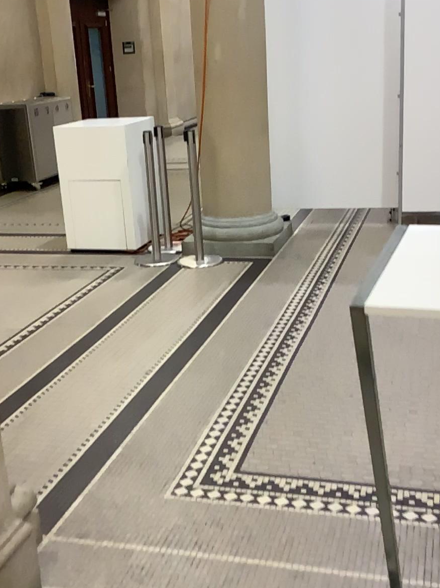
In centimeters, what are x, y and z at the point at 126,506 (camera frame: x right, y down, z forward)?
(-32, 74, 282)

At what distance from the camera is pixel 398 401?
347cm

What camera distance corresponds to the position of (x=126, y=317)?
15.5 feet

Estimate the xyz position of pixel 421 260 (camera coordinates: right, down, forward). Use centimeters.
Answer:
(39, -6, 156)

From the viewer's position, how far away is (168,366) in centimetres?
397

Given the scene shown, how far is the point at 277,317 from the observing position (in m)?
4.55

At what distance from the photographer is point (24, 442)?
129 inches

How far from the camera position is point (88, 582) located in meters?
2.42

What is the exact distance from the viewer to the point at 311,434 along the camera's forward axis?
322cm

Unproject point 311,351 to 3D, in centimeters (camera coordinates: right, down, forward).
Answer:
(46, 29, 406)

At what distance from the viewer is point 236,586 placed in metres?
2.37

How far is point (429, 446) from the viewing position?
10.1 ft
